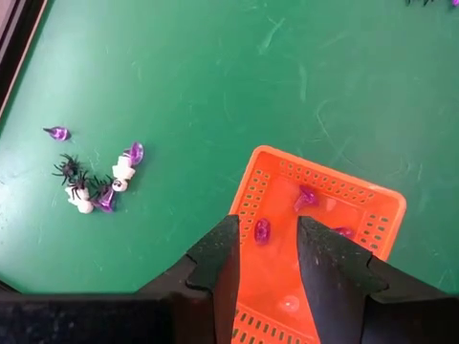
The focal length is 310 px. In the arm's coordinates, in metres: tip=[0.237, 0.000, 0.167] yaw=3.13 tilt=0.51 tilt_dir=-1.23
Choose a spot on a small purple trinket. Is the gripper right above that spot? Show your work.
Small purple trinket: at (262, 232)
Spot straight below the gripper: (289, 220)
Offset right in the image ~ -0.024 m
Offset up in the image ~ -0.011 m
Image right, in the arm's axes = (cos(yaw), sin(yaw)) = (cos(3.13), sin(3.13)) = (-1.000, 0.012)
Image up, in the arm's axes = (-sin(yaw), cos(yaw)) = (-0.012, -1.000)
Move = offset right * image right + offset up * image up = -0.024 * (-1.000, 0.012) + (-0.011) * (-0.012, -1.000) = (0.024, 0.011) m
New position = tip + move = (0.237, 0.000) + (0.024, 0.011) = (0.261, 0.011) m
Length of the move = sqrt(0.024**2 + 0.011**2) = 0.026 m
Lined up (within 0.02 m)? 0.026 >= 0.02, so no
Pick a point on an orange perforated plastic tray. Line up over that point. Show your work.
Orange perforated plastic tray: at (360, 205)
Spot straight below the gripper: (289, 220)
Offset right in the image ~ 0.060 m
Offset up in the image ~ 0.013 m
Image right, in the arm's axes = (cos(yaw), sin(yaw)) = (cos(3.13), sin(3.13)) = (-1.000, 0.012)
Image up, in the arm's axes = (-sin(yaw), cos(yaw)) = (-0.012, -1.000)
Move = offset right * image right + offset up * image up = 0.060 * (-1.000, 0.012) + 0.013 * (-0.012, -1.000) = (-0.060, -0.012) m
New position = tip + move = (0.237, 0.000) + (-0.060, -0.012) = (0.177, -0.012) m
Length of the move = sqrt((-0.060)**2 + (-0.012)**2) = 0.061 m
Lined up before moving (within 0.02 m)? 0.061 >= 0.02, so no
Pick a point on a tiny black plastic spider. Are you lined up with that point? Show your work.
Tiny black plastic spider: at (69, 168)
Spot straight below the gripper: (289, 220)
Offset right in the image ~ -0.234 m
Offset up in the image ~ 0.053 m
Image right, in the arm's axes = (cos(yaw), sin(yaw)) = (cos(3.13), sin(3.13)) = (-1.000, 0.012)
Image up, in the arm's axes = (-sin(yaw), cos(yaw)) = (-0.012, -1.000)
Move = offset right * image right + offset up * image up = -0.234 * (-1.000, 0.012) + 0.053 * (-0.012, -1.000) = (0.233, -0.056) m
New position = tip + move = (0.237, 0.000) + (0.233, -0.056) = (0.470, -0.056) m
Length of the move = sqrt(0.233**2 + (-0.056)**2) = 0.240 m
Lined up (within 0.02 m)? 0.240 >= 0.02, so no
